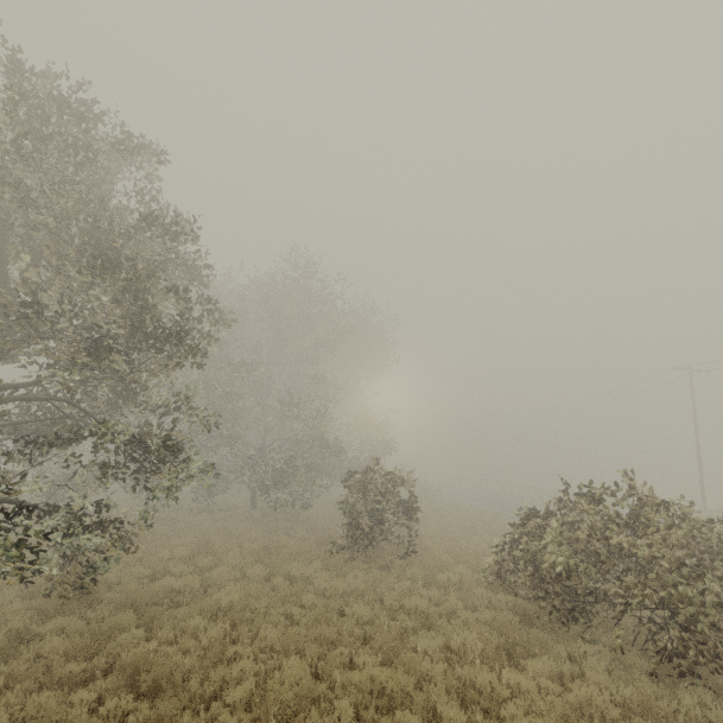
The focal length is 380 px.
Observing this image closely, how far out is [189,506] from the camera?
78.9ft

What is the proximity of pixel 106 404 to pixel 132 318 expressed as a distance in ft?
11.7

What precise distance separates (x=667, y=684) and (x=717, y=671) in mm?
845

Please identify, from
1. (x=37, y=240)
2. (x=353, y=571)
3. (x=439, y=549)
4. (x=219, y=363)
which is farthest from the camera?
(x=219, y=363)

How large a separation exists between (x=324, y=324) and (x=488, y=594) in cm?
1839

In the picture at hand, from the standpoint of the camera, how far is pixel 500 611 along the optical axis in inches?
378

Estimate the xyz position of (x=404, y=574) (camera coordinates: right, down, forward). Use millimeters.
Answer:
(1415, 7004, 12594)

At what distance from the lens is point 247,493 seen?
34.9m

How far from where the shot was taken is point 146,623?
27.2 feet

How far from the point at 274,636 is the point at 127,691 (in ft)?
8.17

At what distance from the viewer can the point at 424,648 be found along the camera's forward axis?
7821 mm

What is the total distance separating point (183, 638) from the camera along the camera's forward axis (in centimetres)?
766

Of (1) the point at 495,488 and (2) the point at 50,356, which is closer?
(2) the point at 50,356

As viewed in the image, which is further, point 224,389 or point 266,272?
point 266,272

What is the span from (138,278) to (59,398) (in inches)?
134

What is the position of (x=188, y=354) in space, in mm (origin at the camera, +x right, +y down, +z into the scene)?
(-3631, -147, 8021)

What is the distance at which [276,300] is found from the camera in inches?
993

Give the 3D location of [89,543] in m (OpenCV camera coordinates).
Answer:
(-5.65, 3.78, 8.03)

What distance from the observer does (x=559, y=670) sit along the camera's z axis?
7273 mm

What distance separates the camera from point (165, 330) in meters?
7.49

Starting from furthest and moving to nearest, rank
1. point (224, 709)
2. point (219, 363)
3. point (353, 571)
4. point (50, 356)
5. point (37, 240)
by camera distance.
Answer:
point (219, 363)
point (353, 571)
point (37, 240)
point (50, 356)
point (224, 709)

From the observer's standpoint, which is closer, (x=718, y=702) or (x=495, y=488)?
(x=718, y=702)

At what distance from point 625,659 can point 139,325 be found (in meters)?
11.7
